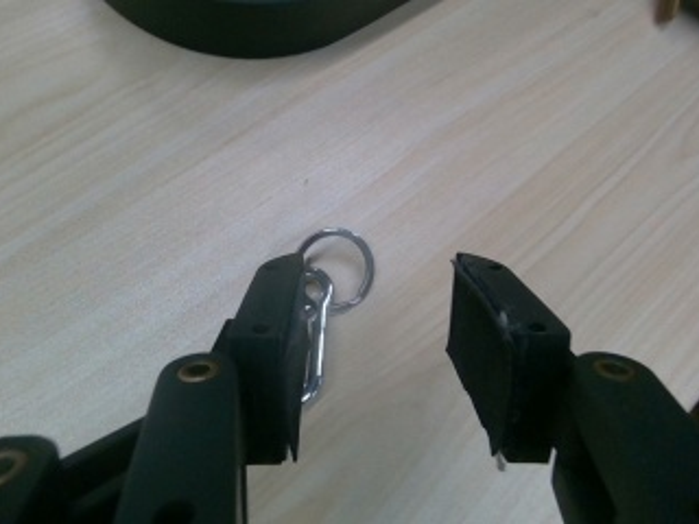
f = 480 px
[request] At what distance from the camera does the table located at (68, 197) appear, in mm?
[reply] 162
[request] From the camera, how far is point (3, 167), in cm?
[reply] 16.1
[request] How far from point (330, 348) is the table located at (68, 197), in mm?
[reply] 106
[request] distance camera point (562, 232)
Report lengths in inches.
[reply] 7.8
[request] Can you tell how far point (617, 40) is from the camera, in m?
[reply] 0.233
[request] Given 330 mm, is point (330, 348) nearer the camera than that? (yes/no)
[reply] Yes.
